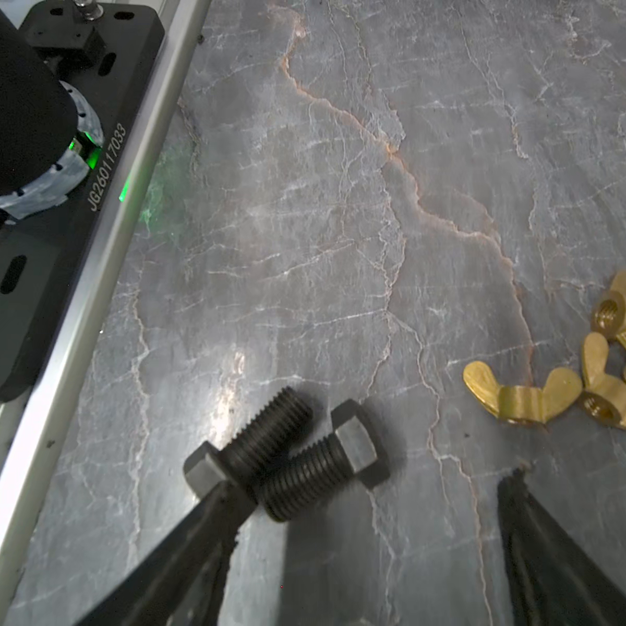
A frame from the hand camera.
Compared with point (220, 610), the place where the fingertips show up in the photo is higher.
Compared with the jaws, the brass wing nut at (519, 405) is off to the right.
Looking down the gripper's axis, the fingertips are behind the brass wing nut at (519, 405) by 3.4 cm.
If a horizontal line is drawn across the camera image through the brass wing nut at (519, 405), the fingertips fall below it.
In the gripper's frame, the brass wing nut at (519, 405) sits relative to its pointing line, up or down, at 0.4 cm up.
